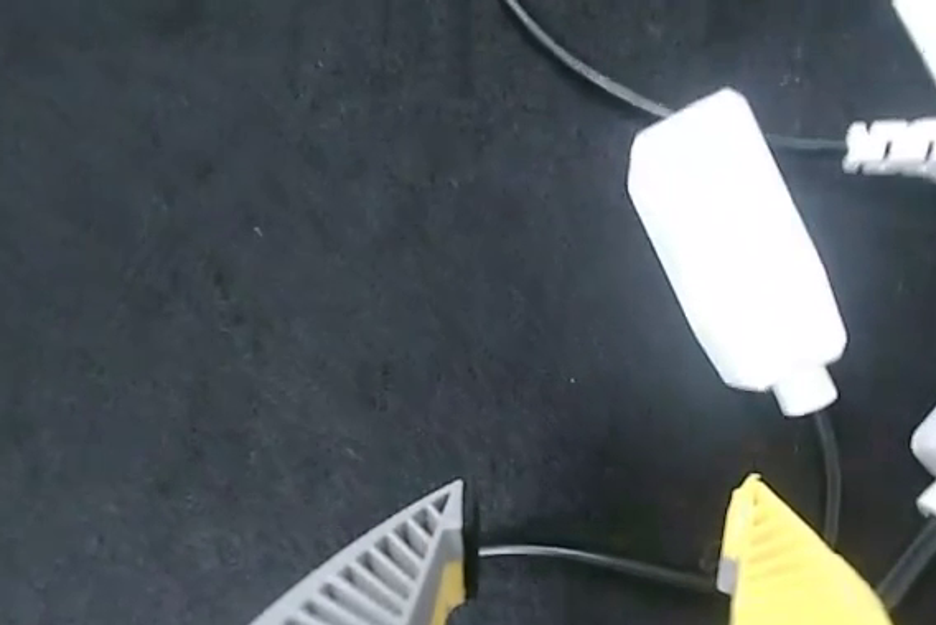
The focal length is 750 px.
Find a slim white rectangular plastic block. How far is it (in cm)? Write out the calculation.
Pixel: (709, 190)
Opposite edges: (674, 116), (810, 411)
Size in pixels = √((810 - 674)² + (411 - 116)²) = 325 px
True size ≈ 5.7 cm
Distance = focal length × true size / size in pixels = 750 × 5.7 / 325 = 13.2 cm
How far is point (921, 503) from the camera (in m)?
0.136
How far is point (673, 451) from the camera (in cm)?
15.3
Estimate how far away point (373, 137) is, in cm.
16.3
